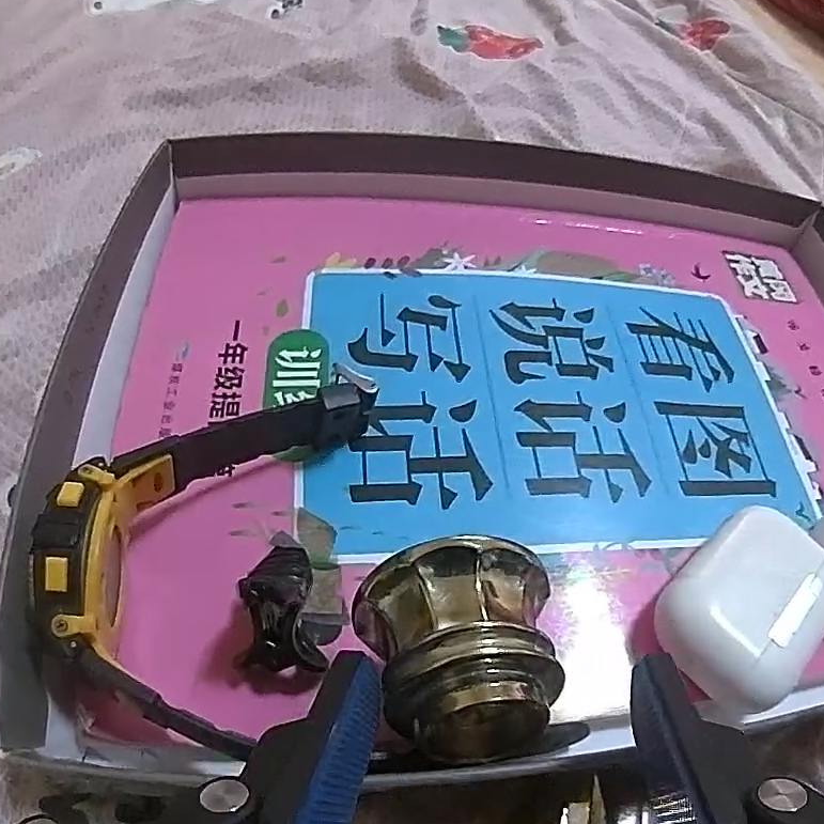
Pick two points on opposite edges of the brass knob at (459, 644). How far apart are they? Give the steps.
True size ≈ 4.4 cm
Edges: (436, 540), (485, 761)
Size in pixels = √((485 - 436)² + (761 - 540)²) = 226 px
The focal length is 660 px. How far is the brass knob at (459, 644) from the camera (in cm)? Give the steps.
Depth = focal length × true size / size in pixels = 660 × 4.4 / 226 = 12.8 cm
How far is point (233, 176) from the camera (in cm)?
22.5
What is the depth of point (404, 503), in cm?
17.8
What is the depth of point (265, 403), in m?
0.186
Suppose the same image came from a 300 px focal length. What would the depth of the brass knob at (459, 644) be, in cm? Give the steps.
Depth = focal length × true size / size in pixels = 300 × 4.4 / 226 = 5.8 cm
